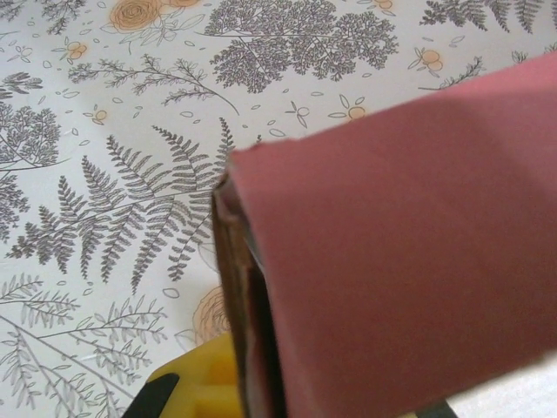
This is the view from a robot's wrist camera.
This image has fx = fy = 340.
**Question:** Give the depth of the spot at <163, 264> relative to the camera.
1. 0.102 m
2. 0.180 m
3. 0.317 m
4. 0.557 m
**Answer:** 2.

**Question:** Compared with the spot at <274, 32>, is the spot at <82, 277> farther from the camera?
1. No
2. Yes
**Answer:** 1.

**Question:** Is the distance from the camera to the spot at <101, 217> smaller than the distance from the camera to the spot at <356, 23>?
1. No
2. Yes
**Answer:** 2.

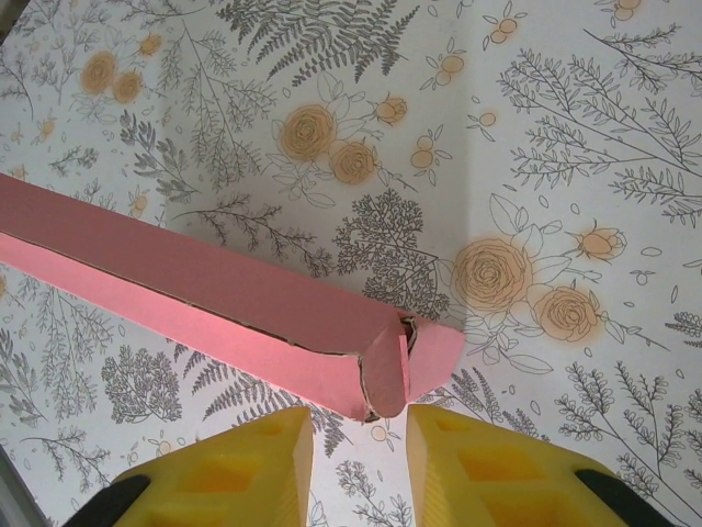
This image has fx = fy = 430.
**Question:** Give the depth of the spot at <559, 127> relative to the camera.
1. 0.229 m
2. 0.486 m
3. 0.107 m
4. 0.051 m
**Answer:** 1.

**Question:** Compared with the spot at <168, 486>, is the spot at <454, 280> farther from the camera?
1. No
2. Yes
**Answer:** 2.

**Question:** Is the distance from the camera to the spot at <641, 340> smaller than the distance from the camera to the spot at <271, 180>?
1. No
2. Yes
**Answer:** 2.

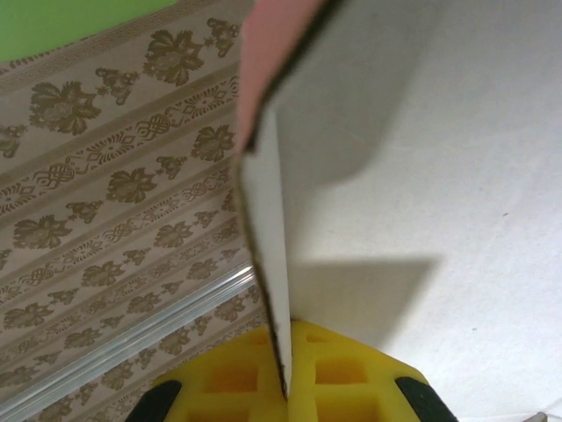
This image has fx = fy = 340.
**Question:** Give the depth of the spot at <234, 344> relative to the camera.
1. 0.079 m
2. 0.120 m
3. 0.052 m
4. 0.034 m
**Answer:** 1.

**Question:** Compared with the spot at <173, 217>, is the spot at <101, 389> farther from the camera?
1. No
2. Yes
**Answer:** 2.

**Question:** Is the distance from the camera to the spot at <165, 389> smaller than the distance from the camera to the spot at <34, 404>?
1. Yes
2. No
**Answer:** 1.

